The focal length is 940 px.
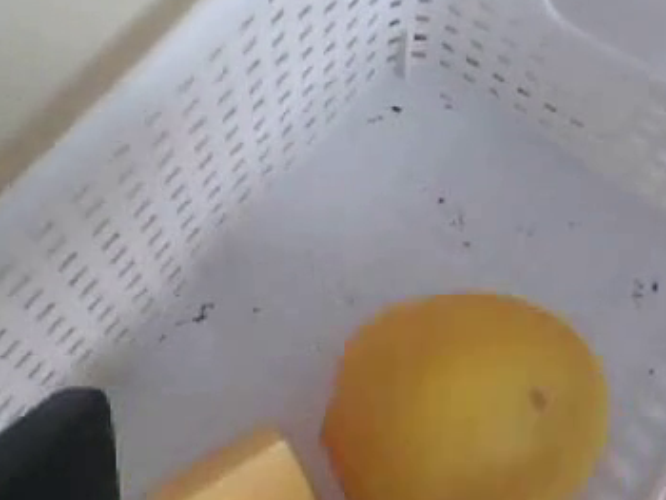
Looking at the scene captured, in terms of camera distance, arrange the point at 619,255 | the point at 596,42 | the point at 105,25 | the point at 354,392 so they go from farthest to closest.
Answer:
the point at 619,255 > the point at 596,42 > the point at 354,392 > the point at 105,25

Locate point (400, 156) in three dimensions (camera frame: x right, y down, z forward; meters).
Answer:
(0.020, -0.027, 0.270)

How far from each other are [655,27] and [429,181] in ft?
0.256

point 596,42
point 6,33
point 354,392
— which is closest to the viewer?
point 6,33

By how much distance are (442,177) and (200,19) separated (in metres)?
0.104

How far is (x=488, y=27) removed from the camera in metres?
0.252

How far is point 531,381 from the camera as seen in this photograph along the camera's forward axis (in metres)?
0.197

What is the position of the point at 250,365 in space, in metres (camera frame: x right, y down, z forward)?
(-0.021, 0.030, 0.248)

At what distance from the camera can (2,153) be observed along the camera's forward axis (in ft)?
0.589

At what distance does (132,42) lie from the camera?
0.192 meters

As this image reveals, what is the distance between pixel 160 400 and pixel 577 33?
0.141 metres

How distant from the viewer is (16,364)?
0.655ft

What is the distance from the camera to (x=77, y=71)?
18.2cm

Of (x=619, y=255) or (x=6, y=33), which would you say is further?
(x=619, y=255)

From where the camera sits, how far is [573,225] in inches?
10.32

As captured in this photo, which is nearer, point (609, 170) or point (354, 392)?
point (354, 392)

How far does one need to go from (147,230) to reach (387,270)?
7.1 cm

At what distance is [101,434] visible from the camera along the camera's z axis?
11.6cm

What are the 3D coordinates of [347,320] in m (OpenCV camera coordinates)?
(0.004, 0.019, 0.252)

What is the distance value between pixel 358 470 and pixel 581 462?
49 millimetres

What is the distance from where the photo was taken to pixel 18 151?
18.3cm

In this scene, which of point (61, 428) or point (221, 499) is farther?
point (221, 499)

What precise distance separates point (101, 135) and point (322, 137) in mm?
101
